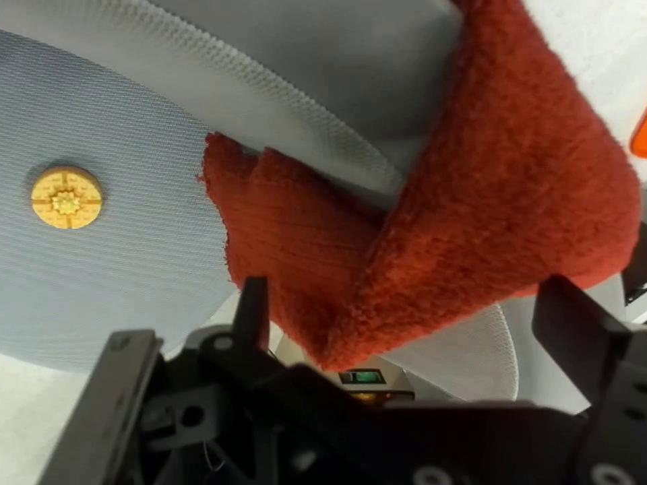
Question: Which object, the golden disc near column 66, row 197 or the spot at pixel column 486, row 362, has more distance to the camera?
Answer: The golden disc near column 66, row 197.

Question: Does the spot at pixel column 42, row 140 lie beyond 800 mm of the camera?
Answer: No.

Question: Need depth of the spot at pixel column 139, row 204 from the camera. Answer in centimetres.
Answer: Approximately 61.0 cm.

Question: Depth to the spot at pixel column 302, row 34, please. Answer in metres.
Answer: Approximately 0.134 m.

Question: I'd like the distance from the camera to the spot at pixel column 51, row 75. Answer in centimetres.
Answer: Approximately 50.6 cm.

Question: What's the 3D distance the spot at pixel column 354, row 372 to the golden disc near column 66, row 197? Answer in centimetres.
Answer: Approximately 88.3 cm.

